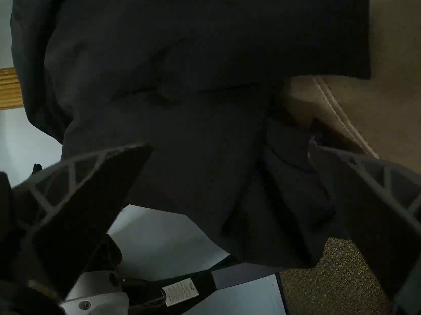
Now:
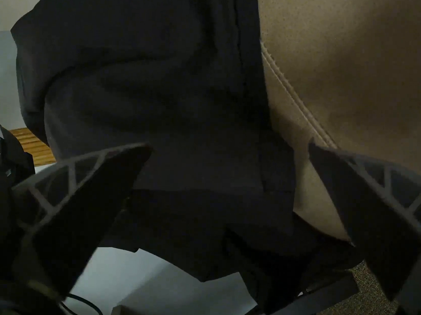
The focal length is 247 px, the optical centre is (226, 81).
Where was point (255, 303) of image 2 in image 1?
[226, 254]
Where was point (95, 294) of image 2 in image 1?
hidden
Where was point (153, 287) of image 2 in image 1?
[130, 230]
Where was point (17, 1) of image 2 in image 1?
out of view
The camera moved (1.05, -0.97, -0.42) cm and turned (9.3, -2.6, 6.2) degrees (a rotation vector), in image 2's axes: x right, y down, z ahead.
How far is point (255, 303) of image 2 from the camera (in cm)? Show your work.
In image 1: (226, 254)
Lens distortion: too large to triangulate
Depth by eye ≈ 88.0 cm
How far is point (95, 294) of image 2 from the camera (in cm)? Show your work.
In image 1: hidden, so can't triangulate
Depth by eye ≈ 74.4 cm
